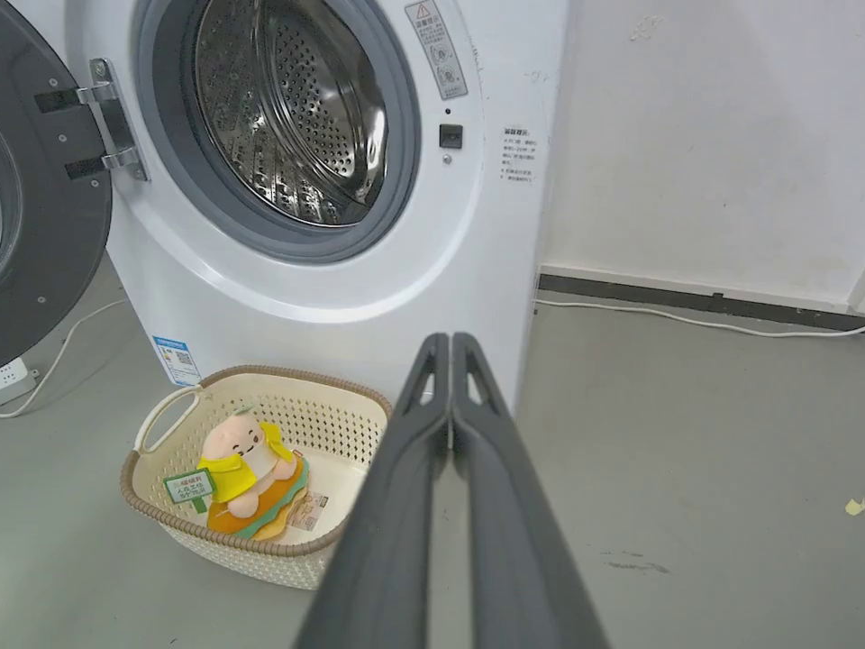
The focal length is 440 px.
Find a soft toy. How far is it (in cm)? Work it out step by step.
Pixel: (259, 471)
Edge pixels: (200, 461), (304, 487)
Span in the image = sqrt((304 - 200)^2 + (487 - 461)^2) = 107 px
Actual span: about 14.0 cm
Depth = focal length * actual span / span in the image = 440 * 14.0 / 107 = 57.6 cm
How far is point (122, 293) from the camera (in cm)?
110.8
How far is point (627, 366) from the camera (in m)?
0.867
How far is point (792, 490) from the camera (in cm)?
63.8
